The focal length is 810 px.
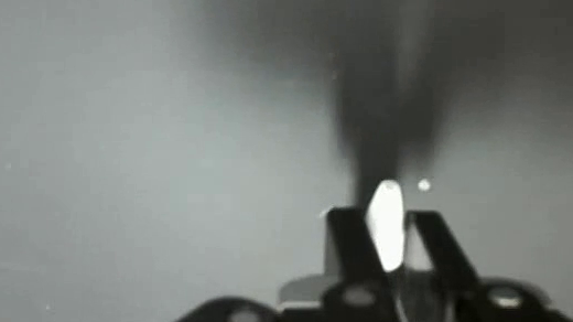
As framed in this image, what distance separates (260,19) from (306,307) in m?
0.080

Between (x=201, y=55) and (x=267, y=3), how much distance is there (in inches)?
0.81

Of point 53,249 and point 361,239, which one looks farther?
point 53,249

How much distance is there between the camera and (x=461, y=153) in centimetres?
20.1

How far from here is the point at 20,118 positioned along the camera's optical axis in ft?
0.670

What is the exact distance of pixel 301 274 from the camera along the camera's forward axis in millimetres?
217

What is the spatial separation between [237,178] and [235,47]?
34mm

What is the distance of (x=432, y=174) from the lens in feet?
0.670

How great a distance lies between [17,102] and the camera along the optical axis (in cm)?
20.2

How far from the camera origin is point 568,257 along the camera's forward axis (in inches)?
8.29

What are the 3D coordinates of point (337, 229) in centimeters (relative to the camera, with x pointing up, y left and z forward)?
(-1.4, -1.0, 16.0)

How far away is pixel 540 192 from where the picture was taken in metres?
0.204

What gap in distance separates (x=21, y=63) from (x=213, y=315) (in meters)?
0.107

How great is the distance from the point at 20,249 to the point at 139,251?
0.033 meters

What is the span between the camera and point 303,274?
21.7cm

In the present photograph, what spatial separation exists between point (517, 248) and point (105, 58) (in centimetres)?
11.5

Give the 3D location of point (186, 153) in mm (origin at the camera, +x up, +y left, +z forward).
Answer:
(2, 26, 205)

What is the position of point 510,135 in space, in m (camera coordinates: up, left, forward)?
(0.006, -0.054, 0.199)

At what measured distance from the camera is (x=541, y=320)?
0.125 meters
